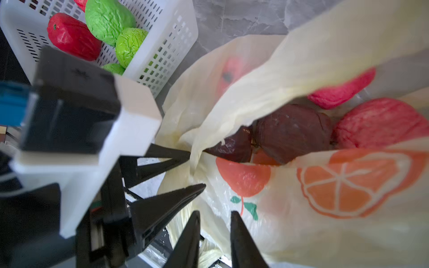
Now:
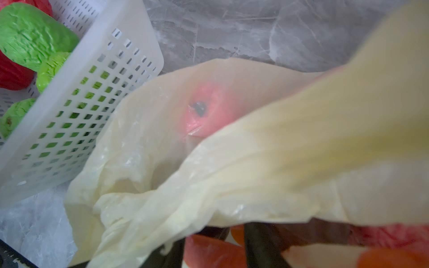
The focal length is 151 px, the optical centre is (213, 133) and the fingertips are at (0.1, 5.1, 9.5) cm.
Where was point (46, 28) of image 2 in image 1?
[117, 11]
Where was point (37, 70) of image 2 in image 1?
[111, 43]
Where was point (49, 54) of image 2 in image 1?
[118, 30]
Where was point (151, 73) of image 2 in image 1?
[189, 43]
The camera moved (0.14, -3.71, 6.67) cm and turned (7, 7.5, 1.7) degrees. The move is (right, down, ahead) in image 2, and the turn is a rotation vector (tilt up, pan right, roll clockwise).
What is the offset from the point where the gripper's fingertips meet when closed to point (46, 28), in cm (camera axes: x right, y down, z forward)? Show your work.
Match in image 1: (117, 11)
Lens distortion: small
Without the rotation = (117, 11) rotated by (-7, -7.5, -1.7) degrees = (94, 32)
Disparity in x = 94 - 46 = 48 px
Pixels from centre = 94 - 213 = -119 px
Depth = (focal length · move right - pixels from centre · move ahead) / disparity = (151 · 0.14 - (-119) · 6.67) / 48 = (21.14 - (-793.73)) / 48 = 814.87 / 48 = 17.0 cm
Right of the camera ≈ -18.9 cm
Down from the camera ≈ -11.1 cm
Offset = (right, down, depth) - fingertips = (-18.9, -11.1, 17.0) - (0.1, 5.1, 9.5) = (-19.0, -16.2, 7.5) cm
Between the fingers? no
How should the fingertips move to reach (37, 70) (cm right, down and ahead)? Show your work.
Match in image 1: (111, 43)
Lens distortion: small
Without the rotation = (111, 43) rotated by (-7, -7.5, -1.7) degrees = (85, 62)
Disparity in x = 85 - 37 = 48 px
Pixels from centre = 85 - 213 = -128 px
Depth = (focal length · move right - pixels from centre · move ahead) / disparity = (151 · 0.14 - (-128) · 6.67) / 48 = (21.14 - (-853.76)) / 48 = 874.9 / 48 = 18.2 cm
Right of the camera ≈ -21.4 cm
Down from the camera ≈ -7.1 cm
Offset = (right, down, depth) - fingertips = (-21.4, -7.1, 18.2) - (0.1, 5.1, 9.5) = (-21.5, -12.2, 8.7) cm
Between the fingers? no
